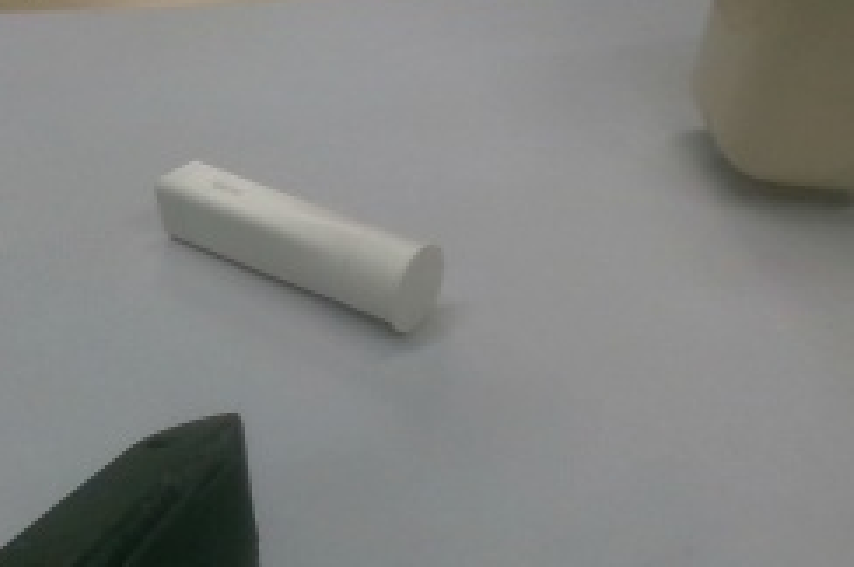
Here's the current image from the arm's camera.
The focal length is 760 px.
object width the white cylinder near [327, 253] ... 2 centimetres
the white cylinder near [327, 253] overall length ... 9 centimetres
